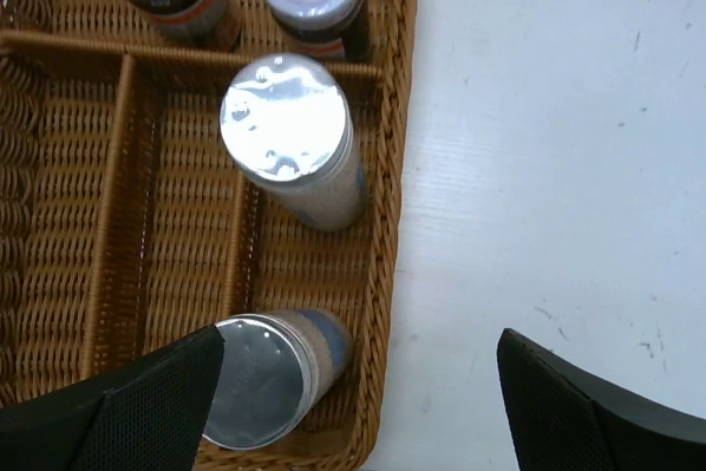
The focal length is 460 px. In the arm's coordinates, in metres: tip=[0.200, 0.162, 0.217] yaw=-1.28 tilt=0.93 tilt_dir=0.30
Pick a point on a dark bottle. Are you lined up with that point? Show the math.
Dark bottle: at (328, 27)
Going straight down, the gripper lands at: (371, 322)
Error right in the image ≈ -0.027 m
Error up in the image ≈ 0.175 m
Image right, in the arm's axes = (cos(yaw), sin(yaw)) = (cos(-1.28), sin(-1.28)) = (0.287, -0.958)
Image up, in the arm's axes = (-sin(yaw), cos(yaw)) = (0.958, 0.287)
Move = error right × image right + error up × image up = -0.027 × (0.287, -0.958) + 0.175 × (0.958, 0.287) = (0.160, 0.076) m
Target = tip + move = (0.200, 0.162) + (0.160, 0.076) = (0.360, 0.238) m
Length of the move = √(0.160² + 0.076²) = 0.177 m
Lined up (within 0.02 m)? 0.177 ≥ 0.02, so no
